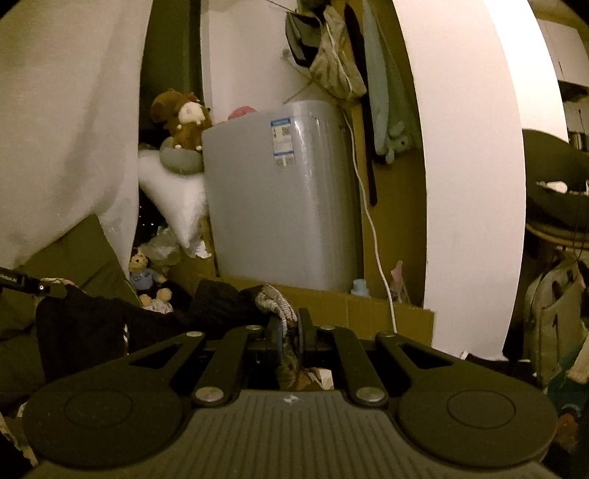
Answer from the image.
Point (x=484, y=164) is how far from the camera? approximately 43.5 centimeters
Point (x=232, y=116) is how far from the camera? approximately 125.7 centimeters
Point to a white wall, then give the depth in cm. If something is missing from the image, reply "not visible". (x=467, y=184), 46.6 centimeters
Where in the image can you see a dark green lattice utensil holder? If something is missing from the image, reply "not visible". not visible
